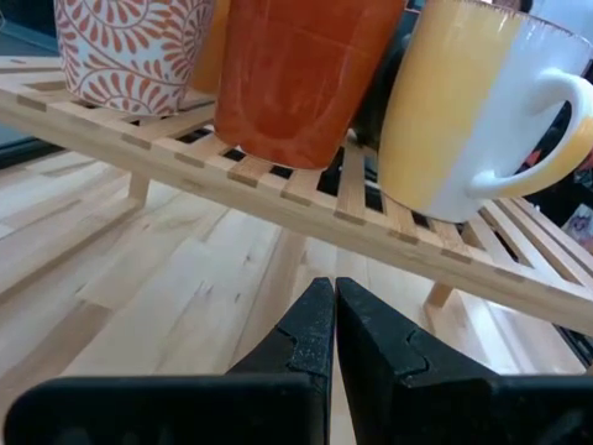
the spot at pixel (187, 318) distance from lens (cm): 35.3
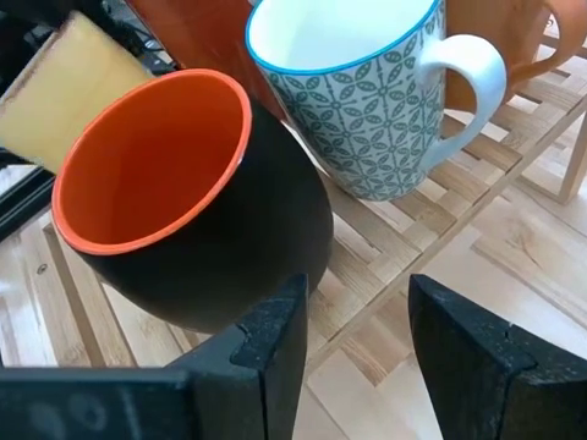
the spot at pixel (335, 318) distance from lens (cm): 21.0
